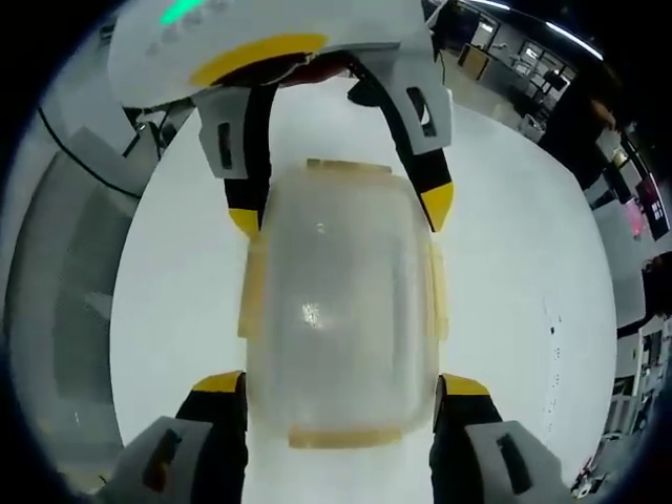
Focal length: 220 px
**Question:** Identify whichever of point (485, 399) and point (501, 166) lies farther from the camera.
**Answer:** point (501, 166)

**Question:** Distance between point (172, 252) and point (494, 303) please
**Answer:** approximately 14.0 in

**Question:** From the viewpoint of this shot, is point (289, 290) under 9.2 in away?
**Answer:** yep

